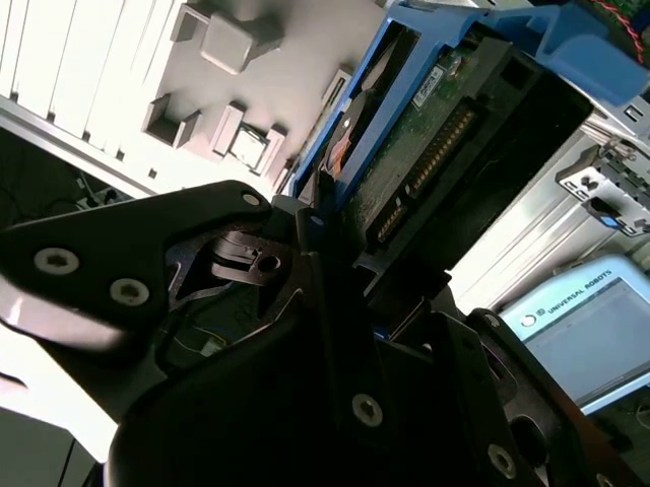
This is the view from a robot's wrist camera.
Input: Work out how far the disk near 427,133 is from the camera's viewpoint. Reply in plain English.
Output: Close to 10.8 cm.
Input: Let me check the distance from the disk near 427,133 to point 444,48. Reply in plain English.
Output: Close to 3.3 cm.
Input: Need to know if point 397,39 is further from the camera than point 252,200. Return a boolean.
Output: True
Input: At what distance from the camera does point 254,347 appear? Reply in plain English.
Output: Its depth is about 7.6 cm.
